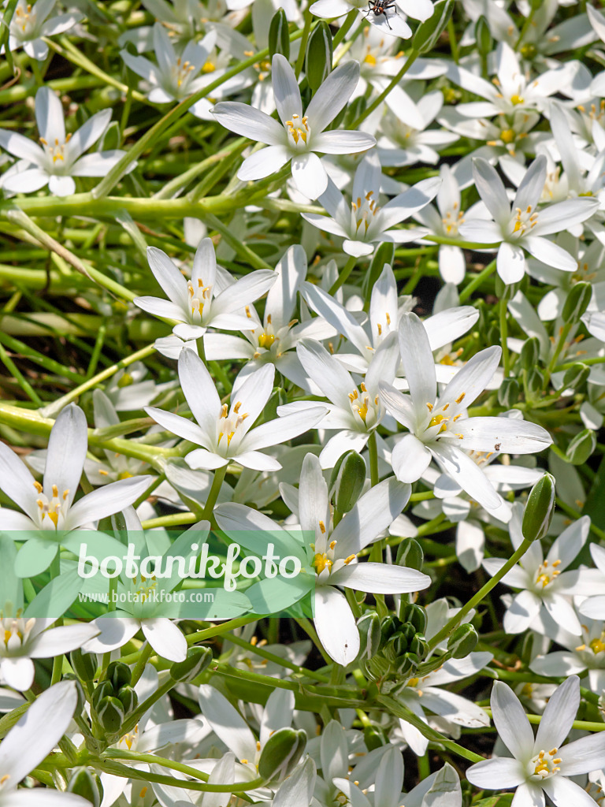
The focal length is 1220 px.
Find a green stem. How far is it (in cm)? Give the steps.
Location: (479, 596)
Edges: (429, 648), (532, 541)
Apparent size = √((532 − 429)² + (648 − 541)²) = 149 px
True size ≈ 3.5 cm
Distance = focal length × true size ÷ apparent size = 1220 × 3.5 ÷ 149 = 28.7 cm
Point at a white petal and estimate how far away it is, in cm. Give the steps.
Location: (335, 626)
Edges: (324, 585), (347, 663)
Apparent size = √((347 − 324)² + (663 − 585)²) = 81 px
True size ≈ 1.8 cm
Distance = focal length × true size ÷ apparent size = 1220 × 1.8 ÷ 81 = 27.1 cm
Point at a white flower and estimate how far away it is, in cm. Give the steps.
Location: (450, 418)
Edges: (399, 325), (501, 503)
Apparent size = √((501 − 399)² + (503 − 325)²) = 205 px
True size ≈ 5.0 cm
Distance = focal length × true size ÷ apparent size = 1220 × 5.0 ÷ 205 = 29.8 cm
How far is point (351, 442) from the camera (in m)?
0.301
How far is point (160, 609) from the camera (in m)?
0.283
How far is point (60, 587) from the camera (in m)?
0.266
